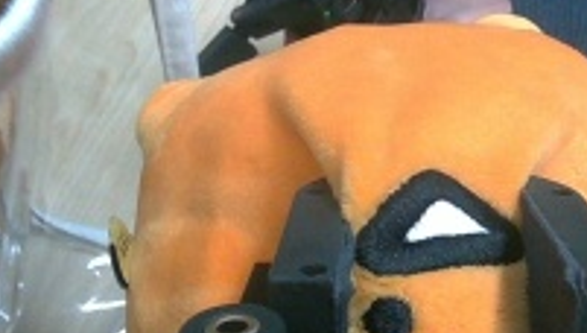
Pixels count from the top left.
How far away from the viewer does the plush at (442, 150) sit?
That's 0.104 metres.
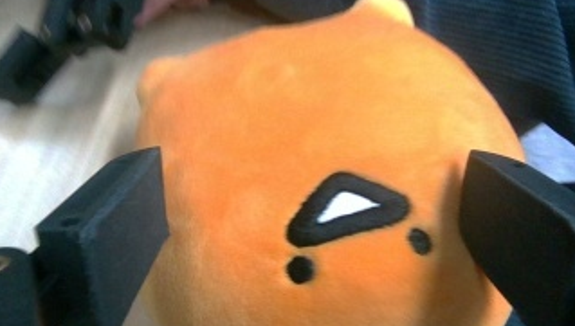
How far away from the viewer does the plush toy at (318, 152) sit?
That's 0.103 metres.
